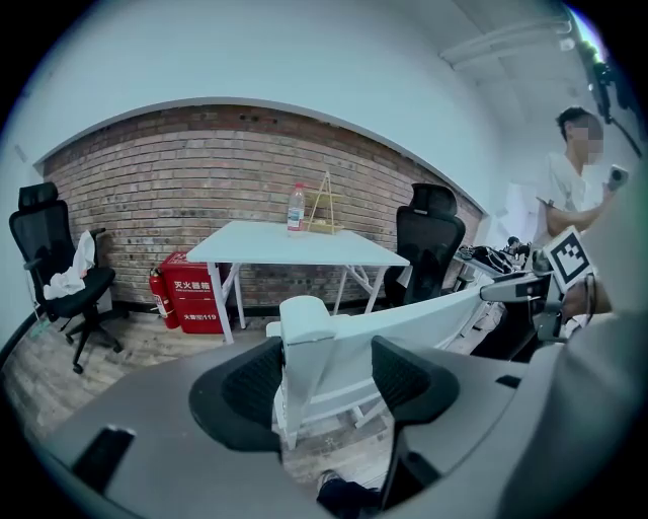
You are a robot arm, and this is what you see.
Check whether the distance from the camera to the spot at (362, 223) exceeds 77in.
No.
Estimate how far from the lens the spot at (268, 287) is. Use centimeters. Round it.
108cm.
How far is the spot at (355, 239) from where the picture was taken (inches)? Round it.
33in.
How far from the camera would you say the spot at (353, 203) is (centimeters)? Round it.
105cm.
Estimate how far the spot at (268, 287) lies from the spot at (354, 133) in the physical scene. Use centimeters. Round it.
124cm.
